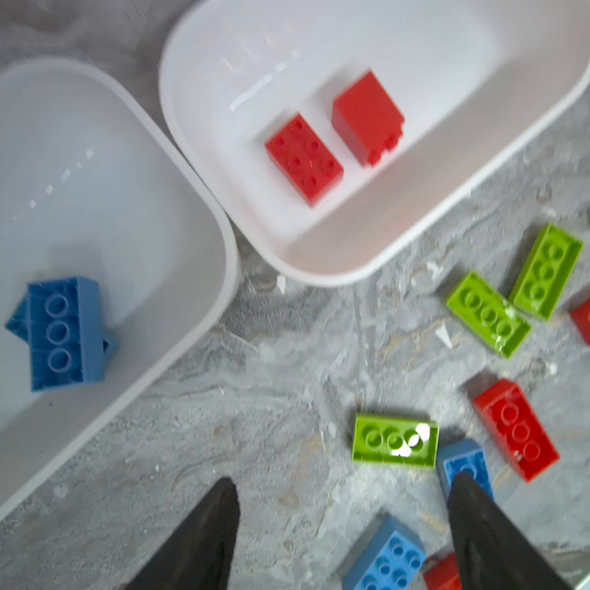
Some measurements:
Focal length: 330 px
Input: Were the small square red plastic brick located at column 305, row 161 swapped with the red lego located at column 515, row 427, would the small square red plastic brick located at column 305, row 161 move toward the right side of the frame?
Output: Yes.
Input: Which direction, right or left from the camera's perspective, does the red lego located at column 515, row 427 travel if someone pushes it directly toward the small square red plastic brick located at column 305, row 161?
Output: Left.
